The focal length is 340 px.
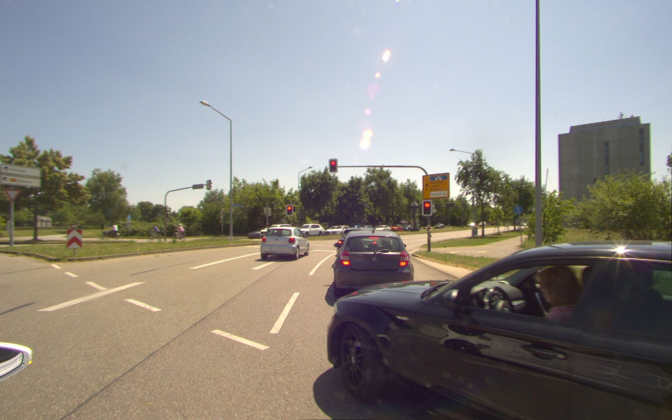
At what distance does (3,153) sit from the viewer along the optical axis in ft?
113

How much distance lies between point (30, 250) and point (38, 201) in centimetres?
2704

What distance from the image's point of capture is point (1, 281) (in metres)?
8.71

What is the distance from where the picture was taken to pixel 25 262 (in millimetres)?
12959

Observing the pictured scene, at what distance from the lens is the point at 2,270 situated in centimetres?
1069

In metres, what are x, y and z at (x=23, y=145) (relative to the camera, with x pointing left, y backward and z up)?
(31.83, -34.95, 6.96)

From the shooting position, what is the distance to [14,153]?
33870 millimetres

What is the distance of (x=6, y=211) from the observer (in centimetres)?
4288

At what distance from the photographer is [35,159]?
33.3 m

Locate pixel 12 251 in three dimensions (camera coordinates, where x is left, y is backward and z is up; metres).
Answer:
(15.52, -16.47, -1.64)

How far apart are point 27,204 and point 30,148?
223 inches

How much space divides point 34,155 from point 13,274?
1354 inches

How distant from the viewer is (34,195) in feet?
120

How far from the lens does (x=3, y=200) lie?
34.9 m

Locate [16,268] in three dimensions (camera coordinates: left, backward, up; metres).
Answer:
(10.42, -11.22, -1.63)
